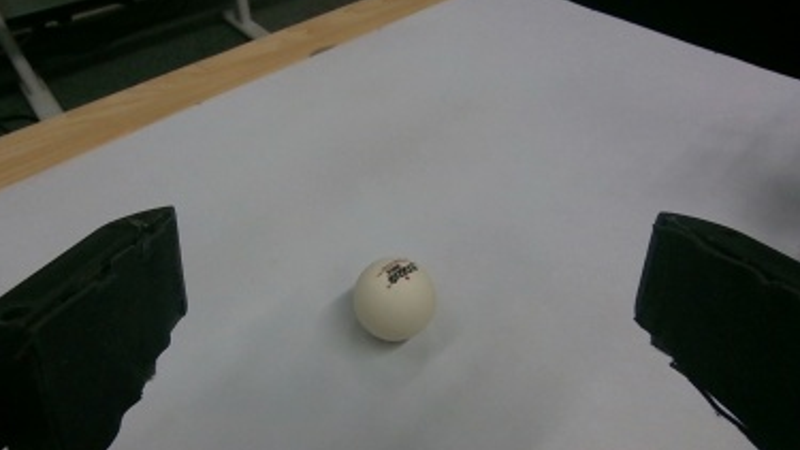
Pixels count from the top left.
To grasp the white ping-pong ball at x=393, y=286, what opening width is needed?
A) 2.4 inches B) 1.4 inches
B
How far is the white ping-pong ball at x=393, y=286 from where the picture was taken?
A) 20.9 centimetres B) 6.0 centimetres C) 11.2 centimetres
A
